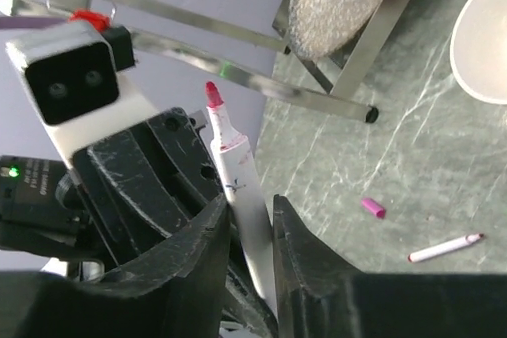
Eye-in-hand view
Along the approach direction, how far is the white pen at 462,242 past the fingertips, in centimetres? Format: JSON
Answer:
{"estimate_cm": 9.4}
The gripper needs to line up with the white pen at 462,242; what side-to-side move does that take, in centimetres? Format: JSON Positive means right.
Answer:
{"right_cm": 19.0}
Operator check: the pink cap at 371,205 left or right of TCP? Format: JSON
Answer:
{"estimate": "right"}
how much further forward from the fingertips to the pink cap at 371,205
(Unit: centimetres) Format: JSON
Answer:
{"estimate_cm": 17.8}
